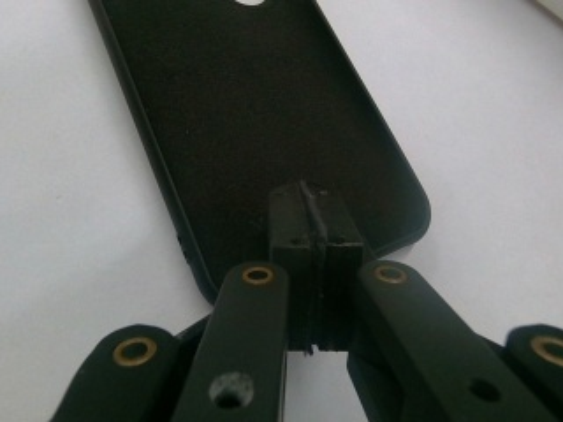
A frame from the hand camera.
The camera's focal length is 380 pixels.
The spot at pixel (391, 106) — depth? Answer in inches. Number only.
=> 6.0
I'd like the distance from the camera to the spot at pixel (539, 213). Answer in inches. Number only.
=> 6.0
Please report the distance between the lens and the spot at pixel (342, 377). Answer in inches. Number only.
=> 4.2
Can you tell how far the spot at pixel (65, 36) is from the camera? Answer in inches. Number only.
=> 4.8
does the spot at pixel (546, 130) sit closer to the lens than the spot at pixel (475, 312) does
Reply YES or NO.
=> NO.
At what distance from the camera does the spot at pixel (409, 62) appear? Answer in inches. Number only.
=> 6.5
